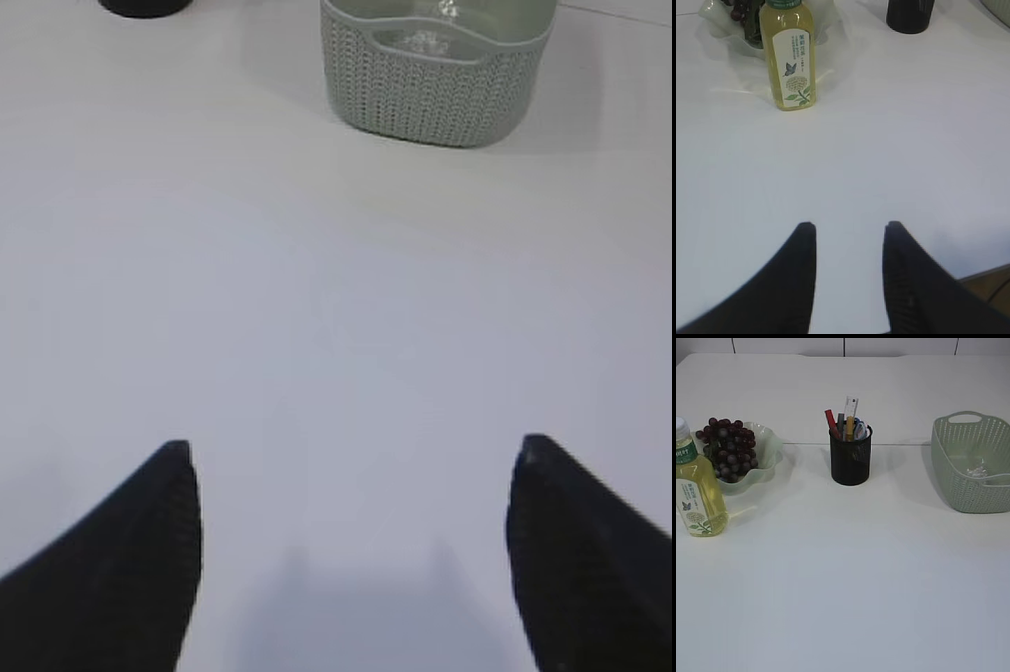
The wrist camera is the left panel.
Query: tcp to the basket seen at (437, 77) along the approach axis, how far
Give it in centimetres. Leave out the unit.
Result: 36.9
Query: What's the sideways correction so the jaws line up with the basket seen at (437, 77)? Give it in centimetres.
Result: right by 6.0
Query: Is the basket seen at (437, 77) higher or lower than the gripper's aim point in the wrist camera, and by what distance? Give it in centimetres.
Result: up by 1.7
